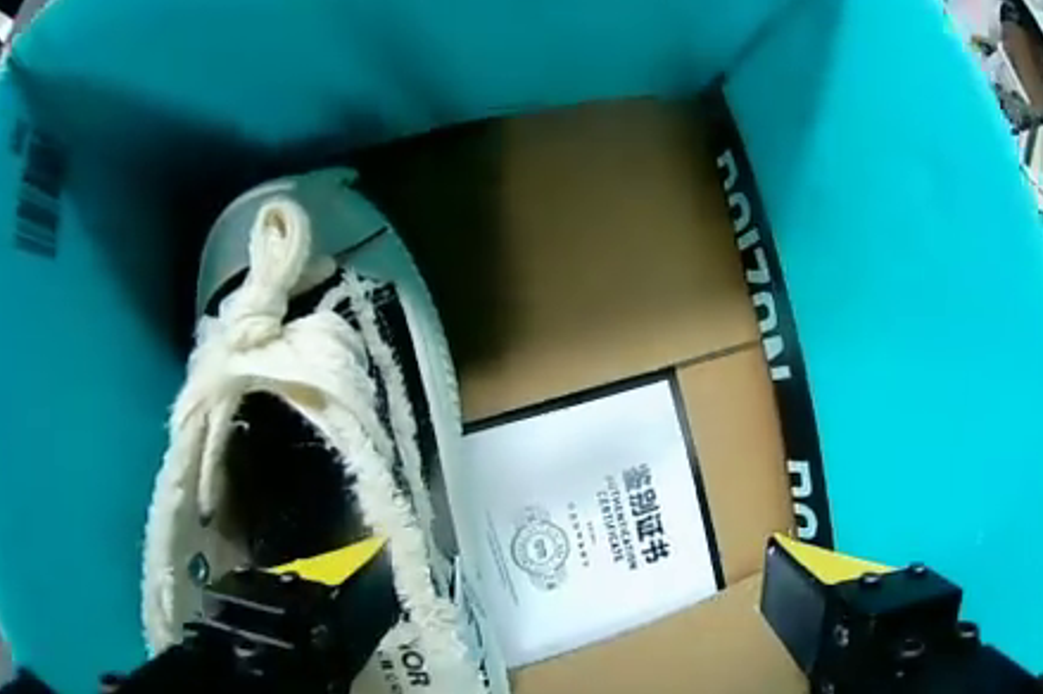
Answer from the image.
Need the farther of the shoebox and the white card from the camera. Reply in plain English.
The white card, it's more distant.
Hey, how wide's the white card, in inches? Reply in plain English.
About 4.0 inches across.
